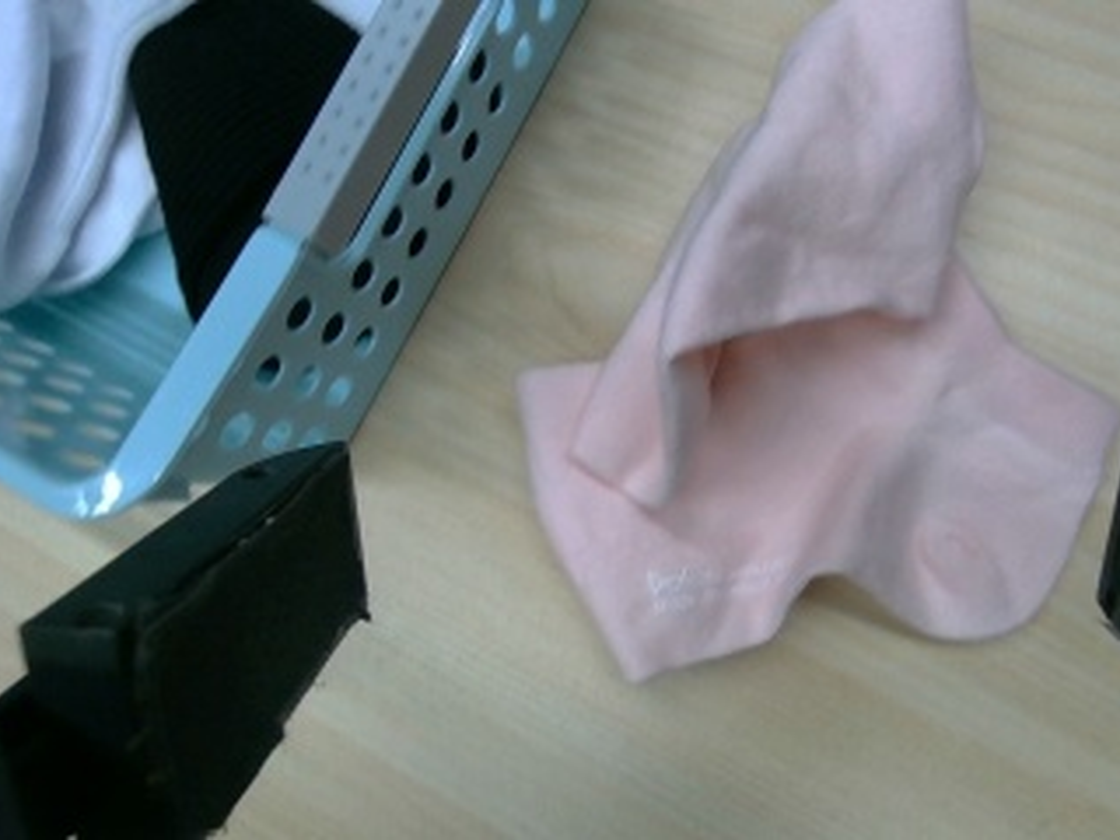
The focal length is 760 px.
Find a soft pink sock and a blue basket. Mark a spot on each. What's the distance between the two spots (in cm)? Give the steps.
Soft pink sock: at (813, 428), depth ≈ 20.6 cm
Blue basket: at (106, 404), depth ≈ 19.5 cm
Offset in the image plane ≈ 18.4 cm
Depth offset = 20.6 − 19.5 = 1.1 cm
Distance = √(offset in the image plane² + depth offset²) = √(18.4² + 1.1²) = 18.4 cm
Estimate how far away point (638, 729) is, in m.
0.203
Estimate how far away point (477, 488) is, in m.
0.216
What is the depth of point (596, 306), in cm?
21.8
